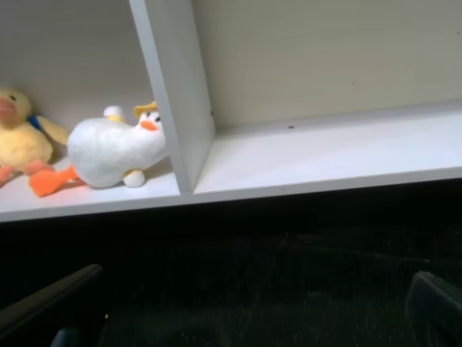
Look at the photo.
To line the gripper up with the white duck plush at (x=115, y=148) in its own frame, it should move 15.3 cm left and 5.6 cm down.
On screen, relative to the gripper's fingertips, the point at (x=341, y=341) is lower.
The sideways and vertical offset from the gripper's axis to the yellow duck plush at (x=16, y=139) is 31.1 cm left and 7.2 cm down.
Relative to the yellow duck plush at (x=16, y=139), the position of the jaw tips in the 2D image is lower.
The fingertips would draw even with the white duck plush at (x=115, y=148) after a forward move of 22.6 cm.
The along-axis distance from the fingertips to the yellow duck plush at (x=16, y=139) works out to 29.2 cm.
